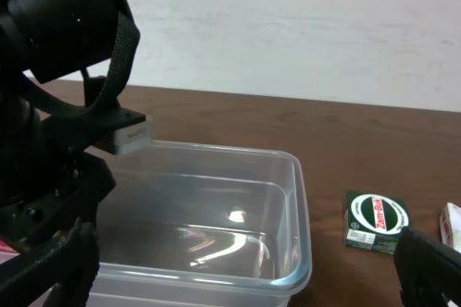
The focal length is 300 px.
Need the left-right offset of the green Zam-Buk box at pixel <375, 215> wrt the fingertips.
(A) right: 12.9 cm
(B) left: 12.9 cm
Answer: (A) right: 12.9 cm
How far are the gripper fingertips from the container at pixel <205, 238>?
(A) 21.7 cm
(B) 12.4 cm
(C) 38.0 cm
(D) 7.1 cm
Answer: (A) 21.7 cm
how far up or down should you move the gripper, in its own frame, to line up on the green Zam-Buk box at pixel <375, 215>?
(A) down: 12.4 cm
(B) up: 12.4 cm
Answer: (A) down: 12.4 cm
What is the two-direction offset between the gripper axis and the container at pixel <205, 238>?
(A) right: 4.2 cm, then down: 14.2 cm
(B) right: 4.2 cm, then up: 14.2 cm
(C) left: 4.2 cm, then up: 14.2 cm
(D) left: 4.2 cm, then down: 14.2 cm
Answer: (D) left: 4.2 cm, then down: 14.2 cm
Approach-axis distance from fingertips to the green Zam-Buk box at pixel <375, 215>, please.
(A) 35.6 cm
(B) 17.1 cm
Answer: (B) 17.1 cm
